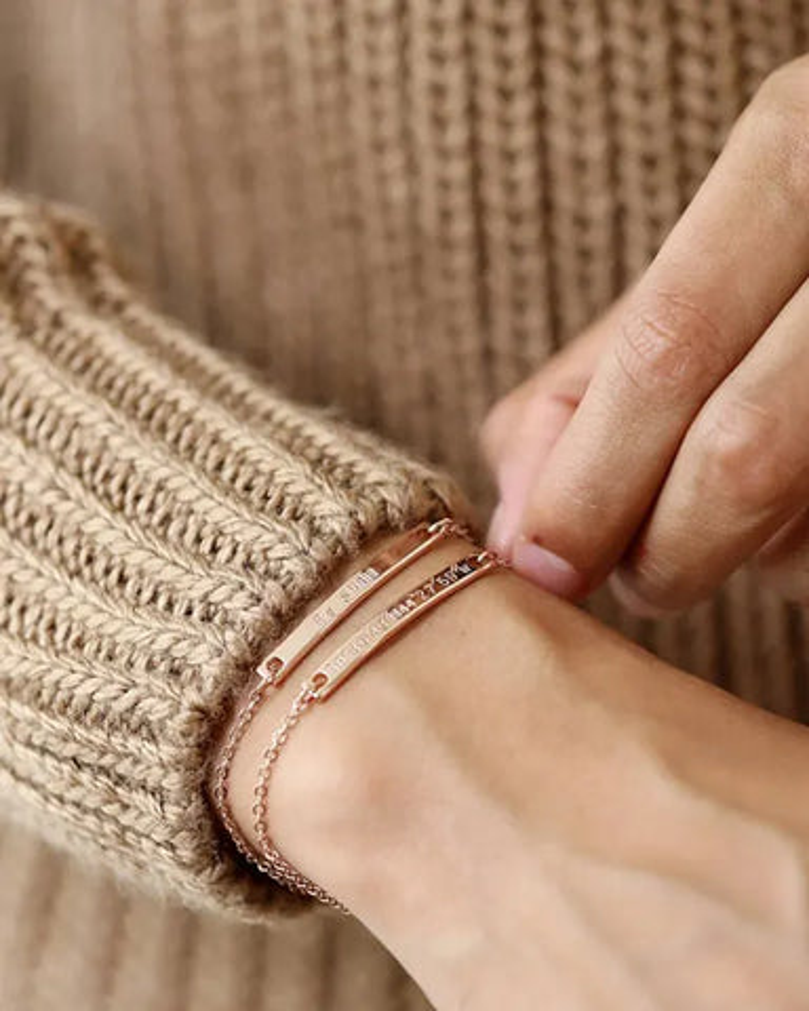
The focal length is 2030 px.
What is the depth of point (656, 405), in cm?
27.5
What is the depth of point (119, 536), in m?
0.296
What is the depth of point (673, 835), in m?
0.255
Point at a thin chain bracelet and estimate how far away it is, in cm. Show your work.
Pixel: (338, 677)
Edges: (262, 866), (481, 550)
Apparent size = √((481 − 262)² + (866 − 550)²) = 384 px
Physical size ≈ 5.2 cm
Distance from the camera = focal length × physical size / apparent size = 2030 × 5.2 / 384 = 27.5 cm
